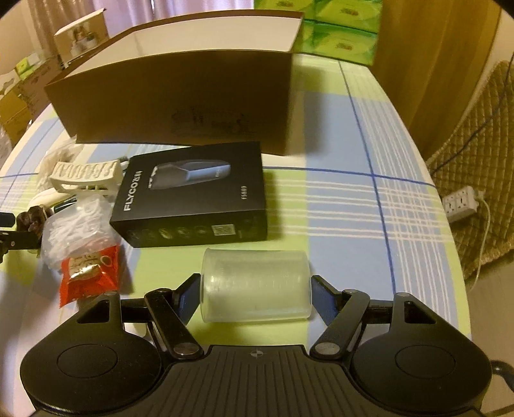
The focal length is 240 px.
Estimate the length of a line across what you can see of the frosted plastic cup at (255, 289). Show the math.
True size ≈ 4.4 cm
Edges: (255, 322), (257, 250)
Size in pixels = √((257 - 255)² + (322 - 250)²) = 72 px
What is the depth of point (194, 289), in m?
0.122
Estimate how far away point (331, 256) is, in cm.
19.2
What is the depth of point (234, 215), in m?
0.170
